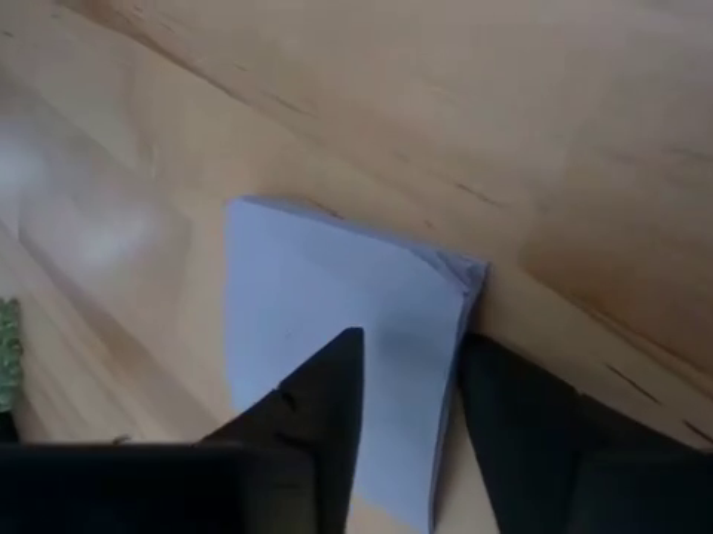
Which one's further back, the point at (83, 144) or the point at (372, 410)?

point at (83, 144)

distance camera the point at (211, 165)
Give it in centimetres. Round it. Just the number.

16

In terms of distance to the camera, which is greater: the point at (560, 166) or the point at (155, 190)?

point at (155, 190)

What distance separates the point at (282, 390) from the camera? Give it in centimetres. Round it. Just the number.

7

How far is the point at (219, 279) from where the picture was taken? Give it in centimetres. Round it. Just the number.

17

